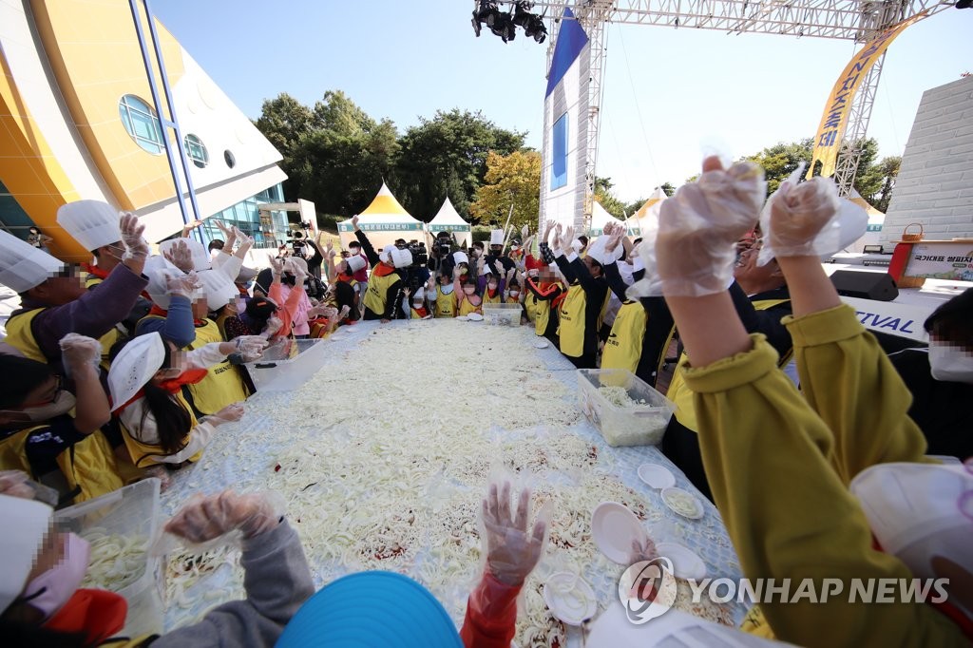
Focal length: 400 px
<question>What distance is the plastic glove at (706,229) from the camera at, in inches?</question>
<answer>18.5 inches.</answer>
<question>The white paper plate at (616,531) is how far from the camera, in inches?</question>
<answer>38.2 inches.</answer>
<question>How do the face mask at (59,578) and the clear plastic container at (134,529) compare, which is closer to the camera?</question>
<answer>The face mask.</answer>
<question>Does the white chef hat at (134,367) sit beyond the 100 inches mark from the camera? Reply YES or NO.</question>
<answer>NO.</answer>
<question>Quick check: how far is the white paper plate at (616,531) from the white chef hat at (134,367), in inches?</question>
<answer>51.1 inches.</answer>
